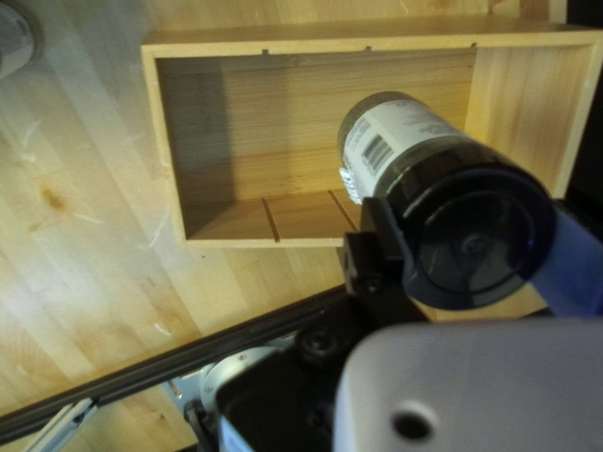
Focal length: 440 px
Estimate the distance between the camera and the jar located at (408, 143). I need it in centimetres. Roughly 16.9 cm
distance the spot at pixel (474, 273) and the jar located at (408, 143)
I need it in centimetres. Roughly 5.4 cm
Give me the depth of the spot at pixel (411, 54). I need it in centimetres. Roughly 35.6 cm
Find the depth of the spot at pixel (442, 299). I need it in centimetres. Roughly 15.3 cm
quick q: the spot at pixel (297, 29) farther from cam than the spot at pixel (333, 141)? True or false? False
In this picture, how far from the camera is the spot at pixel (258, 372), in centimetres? Roughly 10.6 cm
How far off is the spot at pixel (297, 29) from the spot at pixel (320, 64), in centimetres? Roughly 4.3 cm
